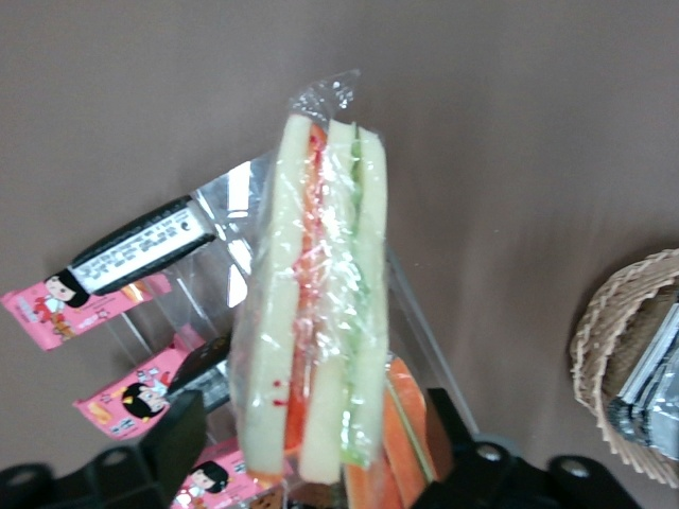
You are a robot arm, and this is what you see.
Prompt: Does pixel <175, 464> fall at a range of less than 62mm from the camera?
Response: nope

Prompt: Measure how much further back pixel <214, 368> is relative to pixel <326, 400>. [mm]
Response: 111mm

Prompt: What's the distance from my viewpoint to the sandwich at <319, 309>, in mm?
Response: 146mm

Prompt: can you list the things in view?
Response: wrapped sandwiches, pink snack packets, clear container, wicker basket, black gripper fingers

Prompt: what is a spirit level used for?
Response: it's used to check whether a surface is perfectly horizontal or vertical.

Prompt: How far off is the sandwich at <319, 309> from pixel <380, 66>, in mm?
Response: 263mm

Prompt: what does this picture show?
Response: a wrapped sandwich sits between black gripper fingers above a clear container of pink-packaged snacks, with part of a wicker basket off to the right.

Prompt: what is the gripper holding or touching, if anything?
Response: it looks like a wrapped sandwich

